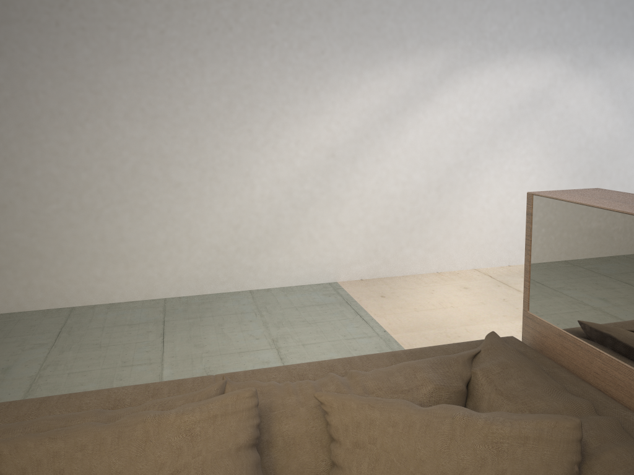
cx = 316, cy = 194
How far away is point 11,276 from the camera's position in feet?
11.5

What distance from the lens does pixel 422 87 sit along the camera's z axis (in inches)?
160

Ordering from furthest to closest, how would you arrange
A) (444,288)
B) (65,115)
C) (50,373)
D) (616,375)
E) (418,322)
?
(444,288), (65,115), (418,322), (50,373), (616,375)

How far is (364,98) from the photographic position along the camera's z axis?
13.0 feet

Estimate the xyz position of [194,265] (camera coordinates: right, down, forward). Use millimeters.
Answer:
(-854, 491, 3803)

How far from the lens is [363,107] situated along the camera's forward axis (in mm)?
3963

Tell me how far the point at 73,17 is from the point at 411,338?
2.82 metres

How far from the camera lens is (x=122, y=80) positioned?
3.53m

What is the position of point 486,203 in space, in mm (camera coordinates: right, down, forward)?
(1341, 74, 4319)

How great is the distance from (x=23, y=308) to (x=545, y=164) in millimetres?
3967

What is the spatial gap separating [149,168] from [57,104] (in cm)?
68

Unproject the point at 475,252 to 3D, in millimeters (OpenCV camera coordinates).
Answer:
(1257, 463, 4349)

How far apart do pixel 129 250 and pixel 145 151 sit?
68 cm

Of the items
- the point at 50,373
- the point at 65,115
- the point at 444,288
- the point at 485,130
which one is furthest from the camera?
the point at 485,130

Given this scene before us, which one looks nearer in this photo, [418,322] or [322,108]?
[418,322]

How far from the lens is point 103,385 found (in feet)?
8.33

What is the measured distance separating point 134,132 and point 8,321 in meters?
1.41

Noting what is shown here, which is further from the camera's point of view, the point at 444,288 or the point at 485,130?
the point at 485,130

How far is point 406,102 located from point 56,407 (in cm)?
334

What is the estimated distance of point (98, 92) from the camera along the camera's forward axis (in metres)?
3.51

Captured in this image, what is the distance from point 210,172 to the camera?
148 inches

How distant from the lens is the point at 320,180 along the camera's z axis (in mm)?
3952

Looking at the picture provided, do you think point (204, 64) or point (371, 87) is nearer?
point (204, 64)
